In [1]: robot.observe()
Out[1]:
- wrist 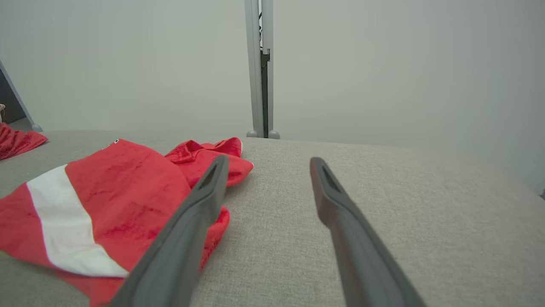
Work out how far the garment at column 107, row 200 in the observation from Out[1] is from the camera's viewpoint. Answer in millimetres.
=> Maybe 194 millimetres.
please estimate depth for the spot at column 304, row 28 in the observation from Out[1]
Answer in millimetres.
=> Roughly 548 millimetres.
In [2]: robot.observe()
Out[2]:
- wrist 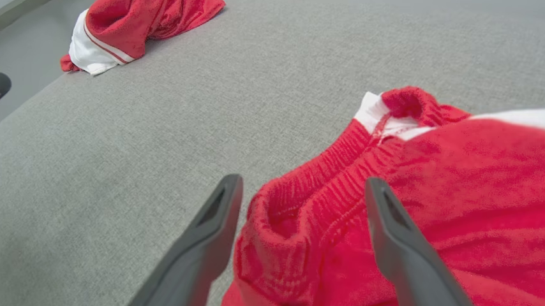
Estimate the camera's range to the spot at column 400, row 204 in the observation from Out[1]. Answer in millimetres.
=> About 241 millimetres from the camera.
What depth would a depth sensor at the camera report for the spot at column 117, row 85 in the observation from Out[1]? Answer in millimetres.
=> Roughly 706 millimetres from the viewpoint.
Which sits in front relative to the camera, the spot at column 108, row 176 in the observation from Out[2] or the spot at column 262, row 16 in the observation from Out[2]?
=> The spot at column 108, row 176 in the observation from Out[2] is in front.
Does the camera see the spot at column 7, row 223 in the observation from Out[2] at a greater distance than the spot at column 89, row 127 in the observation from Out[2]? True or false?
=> False.
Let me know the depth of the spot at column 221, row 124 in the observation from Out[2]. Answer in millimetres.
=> 243 millimetres, roughly.
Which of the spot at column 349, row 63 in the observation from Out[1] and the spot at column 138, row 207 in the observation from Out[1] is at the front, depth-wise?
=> Closer: the spot at column 138, row 207 in the observation from Out[1]
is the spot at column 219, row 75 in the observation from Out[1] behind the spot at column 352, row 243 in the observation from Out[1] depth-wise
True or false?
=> True.
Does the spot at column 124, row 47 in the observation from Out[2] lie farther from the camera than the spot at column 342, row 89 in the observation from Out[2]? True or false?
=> True.
